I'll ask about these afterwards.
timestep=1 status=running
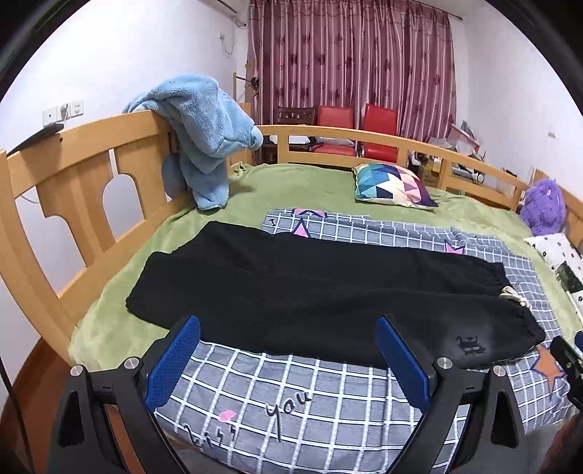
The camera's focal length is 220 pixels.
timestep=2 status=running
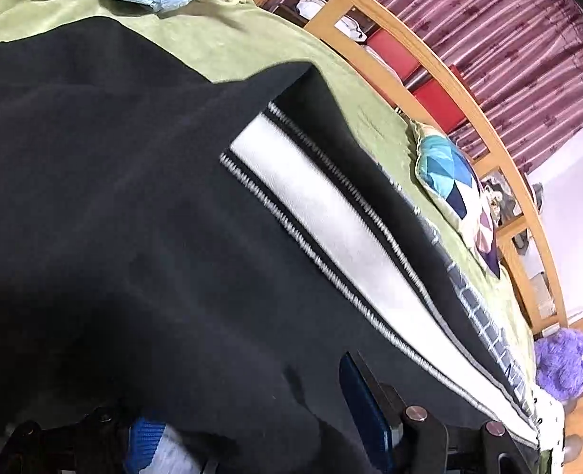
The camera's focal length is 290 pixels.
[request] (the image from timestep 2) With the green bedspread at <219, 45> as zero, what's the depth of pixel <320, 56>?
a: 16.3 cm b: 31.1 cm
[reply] b
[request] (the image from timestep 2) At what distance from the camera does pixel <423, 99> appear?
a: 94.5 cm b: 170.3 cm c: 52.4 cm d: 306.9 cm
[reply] b
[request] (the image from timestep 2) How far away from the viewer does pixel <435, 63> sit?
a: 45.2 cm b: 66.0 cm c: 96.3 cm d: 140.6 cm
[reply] b
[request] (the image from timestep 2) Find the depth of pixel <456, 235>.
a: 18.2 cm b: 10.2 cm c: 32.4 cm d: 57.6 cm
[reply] d
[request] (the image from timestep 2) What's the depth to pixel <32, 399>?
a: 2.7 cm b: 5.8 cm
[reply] b
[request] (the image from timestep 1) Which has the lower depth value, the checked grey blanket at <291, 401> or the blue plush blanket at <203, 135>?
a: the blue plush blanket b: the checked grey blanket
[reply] b
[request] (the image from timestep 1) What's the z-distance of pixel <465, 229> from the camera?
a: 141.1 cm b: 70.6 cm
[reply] b
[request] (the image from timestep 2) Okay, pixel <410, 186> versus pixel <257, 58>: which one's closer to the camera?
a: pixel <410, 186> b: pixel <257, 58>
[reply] b
